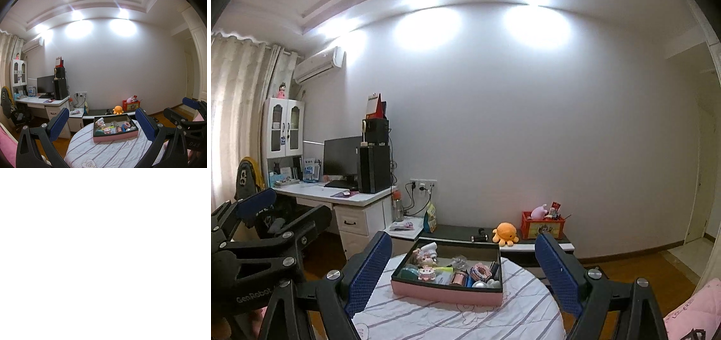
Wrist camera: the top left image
I'd like to know the distance between the copper cylinder @ 119,129 and the low bench @ 102,112. I need it in meters. 1.05
What depth would a depth sensor at the camera report for the striped white cloth @ 103,151? I need it in meters. 0.31
Depth reading at the spot at 138,107? I need it in meters. 1.43
Estimate the camera's range to the spot at 123,67. I need it in meters. 1.57
depth from camera for the spot at 103,91
I need it in meters. 1.60
nearer the camera? the pink teeth toy @ 107,130 or the orange plush octopus @ 117,110 pink teeth toy
